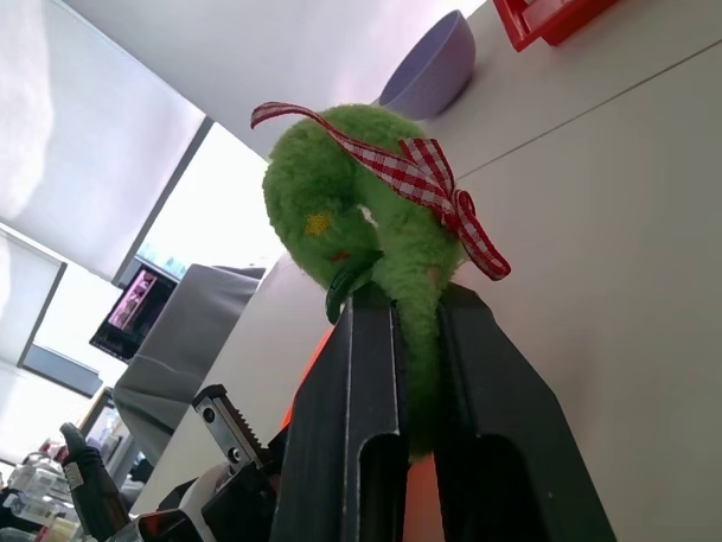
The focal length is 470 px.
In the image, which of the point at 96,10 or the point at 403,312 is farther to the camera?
the point at 96,10

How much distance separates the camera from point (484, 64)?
19.53 inches

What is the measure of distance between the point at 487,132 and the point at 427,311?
358 mm

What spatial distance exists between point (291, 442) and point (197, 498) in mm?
160

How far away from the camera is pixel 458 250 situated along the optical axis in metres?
0.089

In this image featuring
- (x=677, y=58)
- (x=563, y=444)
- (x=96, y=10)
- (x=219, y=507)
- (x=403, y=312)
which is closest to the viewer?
(x=563, y=444)

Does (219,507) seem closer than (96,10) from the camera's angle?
Yes

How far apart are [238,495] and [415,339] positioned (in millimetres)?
142

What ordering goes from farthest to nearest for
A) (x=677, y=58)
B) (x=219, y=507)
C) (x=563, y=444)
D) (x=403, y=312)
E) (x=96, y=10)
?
(x=96, y=10)
(x=677, y=58)
(x=219, y=507)
(x=403, y=312)
(x=563, y=444)

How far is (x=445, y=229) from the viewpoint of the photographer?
0.293 feet

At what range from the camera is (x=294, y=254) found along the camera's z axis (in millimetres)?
106

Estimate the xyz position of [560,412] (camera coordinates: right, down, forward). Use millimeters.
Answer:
(27, 19, 64)

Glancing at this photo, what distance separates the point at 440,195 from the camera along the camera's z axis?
88 millimetres

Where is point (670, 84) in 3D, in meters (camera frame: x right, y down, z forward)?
(0.163, -0.098, 0.244)

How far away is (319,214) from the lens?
103 mm

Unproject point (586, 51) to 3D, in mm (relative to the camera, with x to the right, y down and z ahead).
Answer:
(164, -160, 338)

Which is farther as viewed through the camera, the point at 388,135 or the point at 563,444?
the point at 388,135

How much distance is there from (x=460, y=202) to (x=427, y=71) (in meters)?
0.444

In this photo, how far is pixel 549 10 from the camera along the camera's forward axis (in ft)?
1.212

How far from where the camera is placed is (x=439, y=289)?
0.282 feet

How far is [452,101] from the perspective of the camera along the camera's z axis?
521 mm

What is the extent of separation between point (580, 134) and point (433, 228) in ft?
0.800
